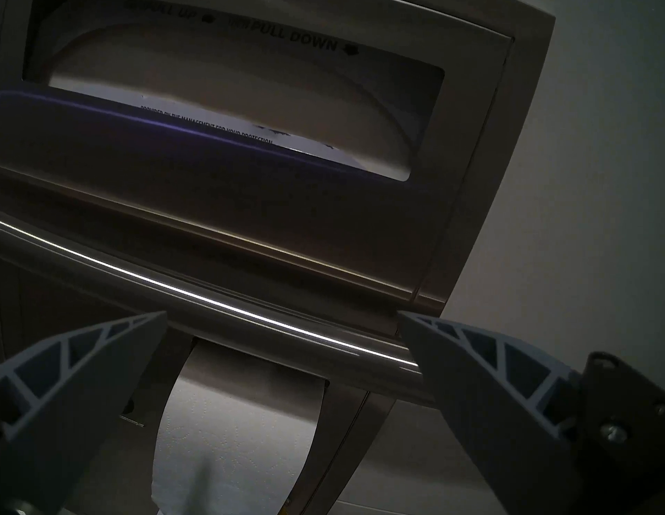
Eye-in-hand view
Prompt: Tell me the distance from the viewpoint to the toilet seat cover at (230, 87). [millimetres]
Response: That's 228 millimetres.

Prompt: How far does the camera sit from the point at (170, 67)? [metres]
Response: Depth: 0.220 metres.

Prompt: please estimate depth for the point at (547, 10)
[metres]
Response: Maybe 0.190 metres.

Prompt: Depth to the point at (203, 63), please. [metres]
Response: That's 0.220 metres.

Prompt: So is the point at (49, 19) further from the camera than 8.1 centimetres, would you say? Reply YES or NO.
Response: YES.

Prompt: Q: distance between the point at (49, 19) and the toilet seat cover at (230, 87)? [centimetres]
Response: 17.0 centimetres or so.

